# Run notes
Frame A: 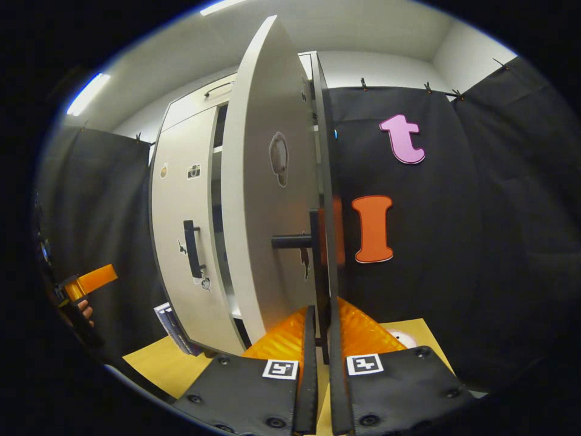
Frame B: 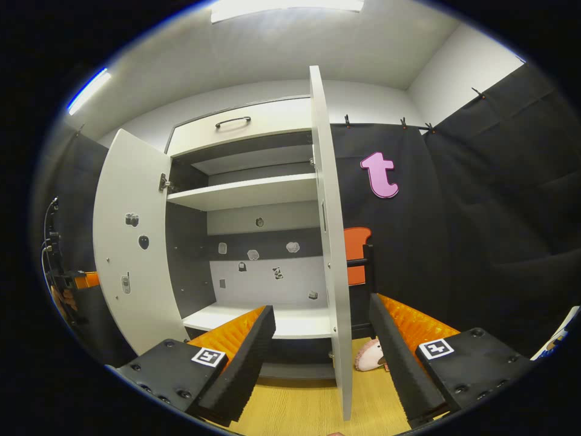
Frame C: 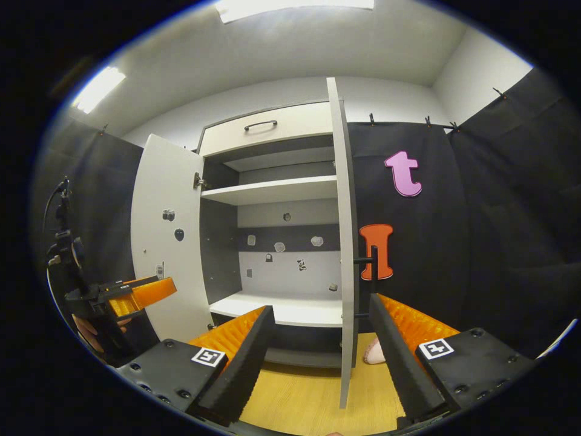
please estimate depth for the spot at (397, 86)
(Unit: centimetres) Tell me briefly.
Somewhere near 103.3 centimetres.
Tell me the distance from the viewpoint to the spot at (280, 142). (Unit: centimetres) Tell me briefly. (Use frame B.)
The spot at (280, 142) sits about 44.4 centimetres away.
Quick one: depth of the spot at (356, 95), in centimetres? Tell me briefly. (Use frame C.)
It's 110.3 centimetres away.
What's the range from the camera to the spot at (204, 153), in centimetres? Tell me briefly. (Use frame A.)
22.4 centimetres.
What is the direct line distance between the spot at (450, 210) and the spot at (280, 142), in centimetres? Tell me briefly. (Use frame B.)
It's about 76.5 centimetres.
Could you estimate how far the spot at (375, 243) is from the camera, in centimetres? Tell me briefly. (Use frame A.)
The depth is 54.1 centimetres.
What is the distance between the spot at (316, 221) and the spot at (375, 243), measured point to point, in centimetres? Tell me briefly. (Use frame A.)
51.0 centimetres
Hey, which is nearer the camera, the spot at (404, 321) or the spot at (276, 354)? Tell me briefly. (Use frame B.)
It's the spot at (404, 321).
